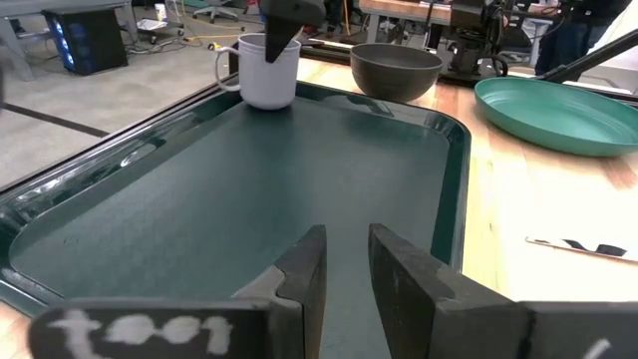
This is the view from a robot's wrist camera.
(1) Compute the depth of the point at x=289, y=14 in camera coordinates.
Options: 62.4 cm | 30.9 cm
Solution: 30.9 cm
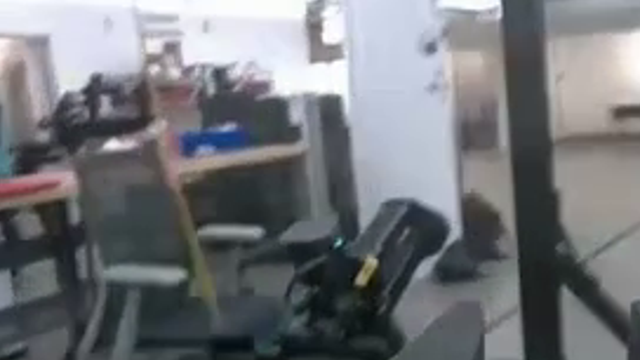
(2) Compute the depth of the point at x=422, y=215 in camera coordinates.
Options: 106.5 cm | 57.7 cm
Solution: 106.5 cm
